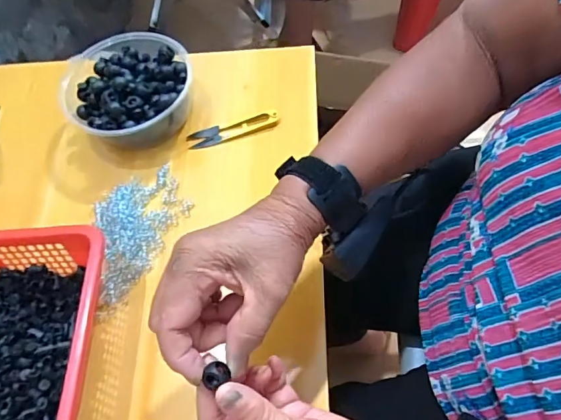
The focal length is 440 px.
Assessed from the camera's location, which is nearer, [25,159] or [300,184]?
[300,184]

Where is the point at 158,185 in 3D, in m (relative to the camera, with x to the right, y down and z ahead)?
(-0.131, -0.026, 0.486)

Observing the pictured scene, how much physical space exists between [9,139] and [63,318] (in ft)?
0.825

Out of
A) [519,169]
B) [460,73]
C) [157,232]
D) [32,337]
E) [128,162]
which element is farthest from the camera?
[128,162]

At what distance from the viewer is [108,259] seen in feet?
1.470

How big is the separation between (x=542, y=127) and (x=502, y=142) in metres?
0.028

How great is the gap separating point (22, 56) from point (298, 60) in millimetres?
644

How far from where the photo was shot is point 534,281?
0.772ft

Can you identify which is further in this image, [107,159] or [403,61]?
[107,159]

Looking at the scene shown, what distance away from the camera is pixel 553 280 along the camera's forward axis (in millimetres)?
222

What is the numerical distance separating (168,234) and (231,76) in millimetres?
224

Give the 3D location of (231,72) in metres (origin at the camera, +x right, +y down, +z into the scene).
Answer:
(-0.061, -0.174, 0.563)

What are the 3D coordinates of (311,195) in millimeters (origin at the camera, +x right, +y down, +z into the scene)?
(22, -10, 304)

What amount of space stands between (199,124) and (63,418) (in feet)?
1.044

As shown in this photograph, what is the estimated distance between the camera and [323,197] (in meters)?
0.306

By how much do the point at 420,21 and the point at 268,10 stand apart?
1.343 feet

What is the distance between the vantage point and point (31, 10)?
100.8 cm

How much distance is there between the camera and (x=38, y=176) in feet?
1.697

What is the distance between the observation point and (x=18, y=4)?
97.2 centimetres

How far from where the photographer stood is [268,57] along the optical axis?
563mm

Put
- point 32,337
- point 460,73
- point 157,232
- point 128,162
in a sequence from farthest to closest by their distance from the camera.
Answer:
1. point 128,162
2. point 157,232
3. point 32,337
4. point 460,73

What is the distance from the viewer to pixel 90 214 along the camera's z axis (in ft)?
1.608

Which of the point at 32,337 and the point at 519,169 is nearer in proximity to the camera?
the point at 519,169
